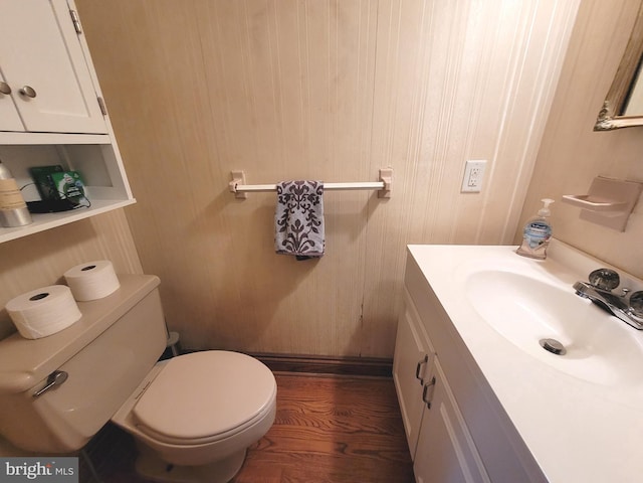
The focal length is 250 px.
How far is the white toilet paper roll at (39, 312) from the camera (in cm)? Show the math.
Endpoints: (14, 325), (73, 297)
True span ≈ 18.7 cm
Apparent span = √((73 - 14)² + (325 - 297)²) = 65 px
Distance from the camera = focal length × true span / apparent span = 250 × 18.7 / 65 = 71.9 cm
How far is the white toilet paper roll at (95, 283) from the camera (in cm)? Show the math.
Endpoints: (67, 285), (114, 267)
True span ≈ 17.6 cm
Apparent span = √((114 - 67)² + (285 - 267)²) = 50 px
Distance from the camera = focal length × true span / apparent span = 250 × 17.6 / 50 = 88.0 cm
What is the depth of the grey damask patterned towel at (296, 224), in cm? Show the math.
Endpoints: (299, 180), (299, 260)
True span ≈ 32.6 cm
Apparent span = 260 - 180 = 80 px
Distance from the camera = focal length × true span / apparent span = 250 × 32.6 / 80 = 101.9 cm
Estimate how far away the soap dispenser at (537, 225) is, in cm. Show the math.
Endpoints: (546, 198), (531, 258)
True span ≈ 21.5 cm
Apparent span = √((546 - 531)² + (258 - 198)²) = 62 px
Distance from the camera = focal length × true span / apparent span = 250 × 21.5 / 62 = 86.7 cm
